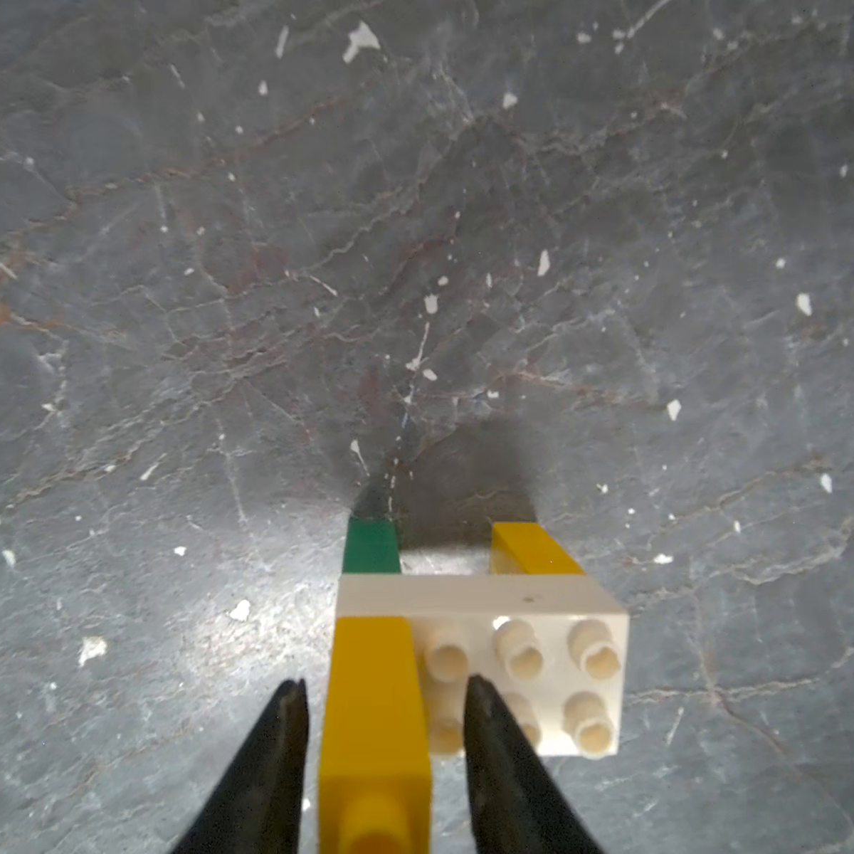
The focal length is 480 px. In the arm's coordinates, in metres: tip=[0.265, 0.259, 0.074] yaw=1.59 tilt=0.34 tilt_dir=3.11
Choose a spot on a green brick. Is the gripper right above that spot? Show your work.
Green brick: pixel (368, 546)
Spot straight below the gripper: (394, 700)
Gap right in the image ~ -0.007 m
Gap up in the image ~ 0.012 m
Image right, in the arm's axes = (cos(yaw), sin(yaw)) = (cos(1.59), sin(1.59)) = (-0.019, 1.000)
Image up, in the arm's axes = (-sin(yaw), cos(yaw)) = (-1.000, -0.019)
Move = gap right * image right + gap up * image up = -0.007 * (-0.019, 1.000) + 0.012 * (-1.000, -0.019) = (-0.012, -0.007) m
Target = tip + move = (0.265, 0.259) + (-0.012, -0.007) = (0.253, 0.252) m
Length of the move = sqrt((-0.012)**2 + (-0.007)**2) = 0.014 m
Lined up (within 0.02 m)? 0.014 < 0.02, so yes
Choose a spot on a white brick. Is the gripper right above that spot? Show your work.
White brick: pixel (532, 665)
Spot straight below the gripper: (394, 700)
Gap right in the image ~ 0.031 m
Gap up in the image ~ 0.000 m
Image right, in the arm's axes = (cos(yaw), sin(yaw)) = (cos(1.59), sin(1.59)) = (-0.019, 1.000)
Image up, in the arm's axes = (-sin(yaw), cos(yaw)) = (-1.000, -0.019)
Move = gap right * image right + gap up * image up = 0.031 * (-0.019, 1.000) + 0.000 * (-1.000, -0.019) = (-0.001, 0.031) m
Target = tip + move = (0.265, 0.259) + (-0.001, 0.031) = (0.264, 0.290) m
Length of the move = sqrt((-0.001)**2 + 0.031**2) = 0.031 m
Lined up (within 0.02 m)? 0.031 >= 0.02, so no
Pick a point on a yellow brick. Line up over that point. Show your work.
Yellow brick: pixel (373, 702)
Spot straight below the gripper: (394, 700)
Gap right in the image ~ -0.004 m
Gap up in the image ~ 0.009 m
Image right, in the arm's axes = (cos(yaw), sin(yaw)) = (cos(1.59), sin(1.59)) = (-0.019, 1.000)
Image up, in the arm's axes = (-sin(yaw), cos(yaw)) = (-1.000, -0.019)
Move = gap right * image right + gap up * image up = -0.004 * (-0.019, 1.000) + 0.009 * (-1.000, -0.019) = (-0.009, -0.004) m
Target = tip + move = (0.265, 0.259) + (-0.009, -0.004) = (0.256, 0.255) m
Length of the move = sqrt((-0.009)**2 + (-0.004)**2) = 0.010 m
Lined up to begin with (within 0.02 m)? 0.010 < 0.02, so yes
